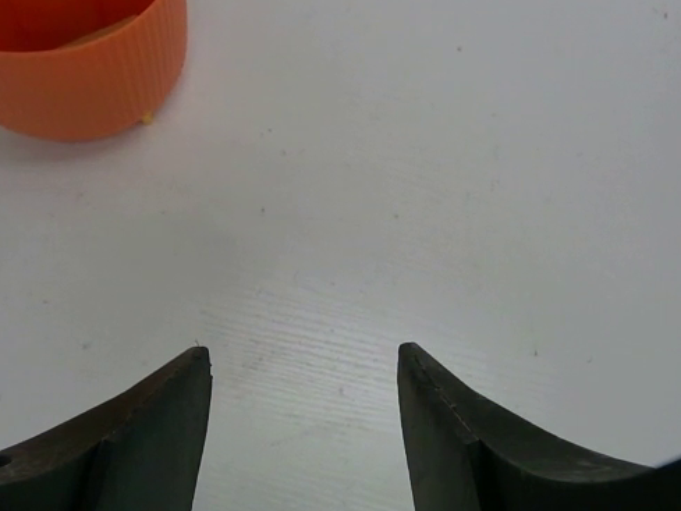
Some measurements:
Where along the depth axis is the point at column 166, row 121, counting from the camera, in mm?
about 357 mm

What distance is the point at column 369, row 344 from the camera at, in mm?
about 330 mm

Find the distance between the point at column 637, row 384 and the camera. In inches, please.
about 14.0 in

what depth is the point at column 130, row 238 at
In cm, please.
about 32.5 cm

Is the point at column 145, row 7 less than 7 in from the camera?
no

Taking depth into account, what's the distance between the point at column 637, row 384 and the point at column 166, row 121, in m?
about 0.349 m

